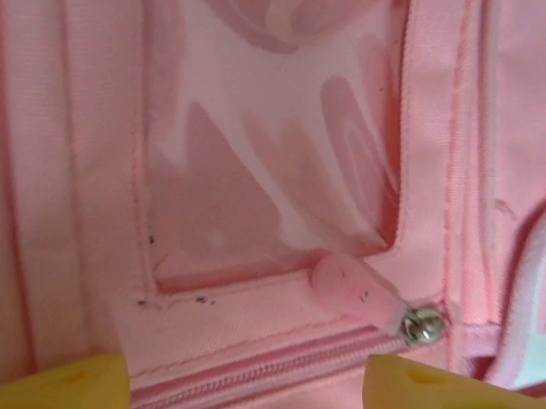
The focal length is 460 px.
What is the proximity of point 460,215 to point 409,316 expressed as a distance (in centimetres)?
3.2

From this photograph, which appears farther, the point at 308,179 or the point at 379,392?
the point at 308,179

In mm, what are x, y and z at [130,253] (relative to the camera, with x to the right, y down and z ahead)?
(-31, 11, 97)

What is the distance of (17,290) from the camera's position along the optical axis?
8.9 cm

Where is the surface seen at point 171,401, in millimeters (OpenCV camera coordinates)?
(-23, 45, 101)

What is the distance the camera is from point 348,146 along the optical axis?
0.391 ft

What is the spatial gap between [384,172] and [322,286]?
1.36 inches

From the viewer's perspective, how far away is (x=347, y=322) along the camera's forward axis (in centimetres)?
12.1

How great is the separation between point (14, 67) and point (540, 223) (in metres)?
0.147

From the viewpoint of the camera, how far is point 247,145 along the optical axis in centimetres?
10.7

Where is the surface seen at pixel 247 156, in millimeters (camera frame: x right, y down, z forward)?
(-6, -11, 108)

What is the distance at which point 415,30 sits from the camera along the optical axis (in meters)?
0.120

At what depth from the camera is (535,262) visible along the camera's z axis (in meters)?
0.143

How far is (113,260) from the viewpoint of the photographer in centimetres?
9.6

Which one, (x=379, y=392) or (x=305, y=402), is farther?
(x=305, y=402)

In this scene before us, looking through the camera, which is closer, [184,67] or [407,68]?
[184,67]

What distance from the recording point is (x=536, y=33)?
0.471ft

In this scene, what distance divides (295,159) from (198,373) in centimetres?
5.6

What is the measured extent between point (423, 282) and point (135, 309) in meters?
0.077

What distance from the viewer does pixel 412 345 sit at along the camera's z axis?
0.127m
